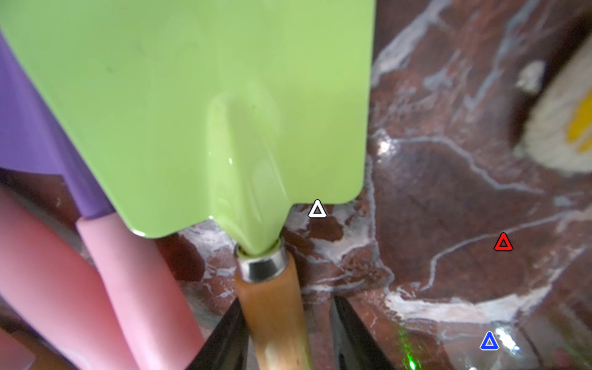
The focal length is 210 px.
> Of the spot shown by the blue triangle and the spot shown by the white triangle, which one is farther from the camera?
spot shown by the blue triangle
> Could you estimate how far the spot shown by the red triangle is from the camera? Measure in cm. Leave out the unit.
7.6
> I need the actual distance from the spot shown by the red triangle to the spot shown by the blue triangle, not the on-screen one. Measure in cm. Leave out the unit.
7.1
